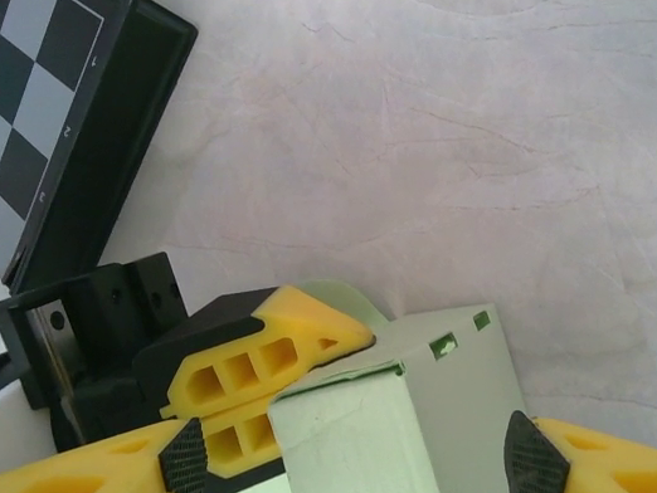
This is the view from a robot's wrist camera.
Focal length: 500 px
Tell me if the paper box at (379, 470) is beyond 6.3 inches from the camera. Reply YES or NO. NO
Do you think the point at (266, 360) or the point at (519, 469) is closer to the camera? point at (519, 469)
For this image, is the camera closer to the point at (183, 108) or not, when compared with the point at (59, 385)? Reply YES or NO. NO
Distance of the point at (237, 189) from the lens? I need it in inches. 10.4
